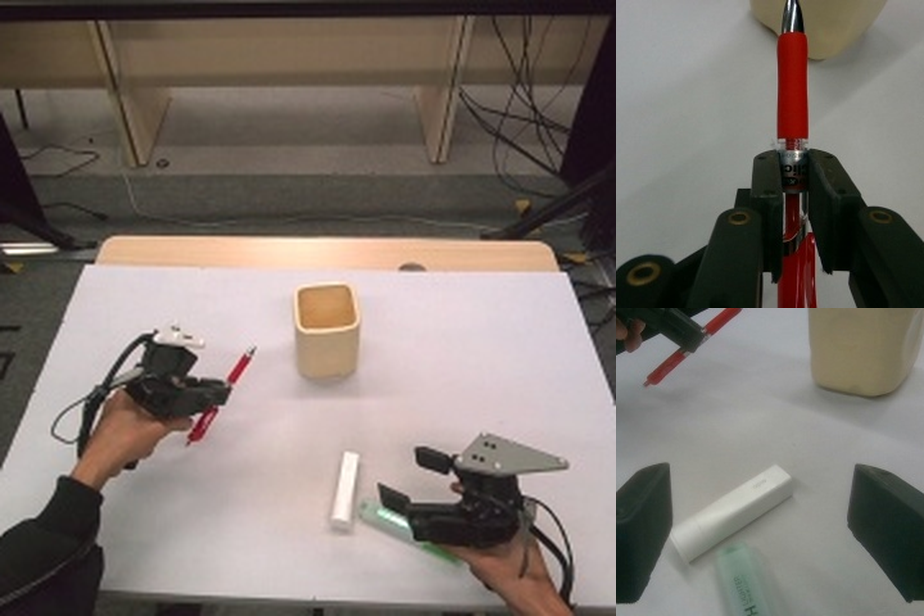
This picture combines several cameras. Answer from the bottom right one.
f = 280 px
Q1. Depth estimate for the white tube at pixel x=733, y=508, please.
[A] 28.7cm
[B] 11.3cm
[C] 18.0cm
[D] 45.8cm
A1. [C] 18.0cm

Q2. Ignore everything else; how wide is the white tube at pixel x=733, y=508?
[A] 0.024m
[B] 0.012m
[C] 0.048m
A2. [A] 0.024m

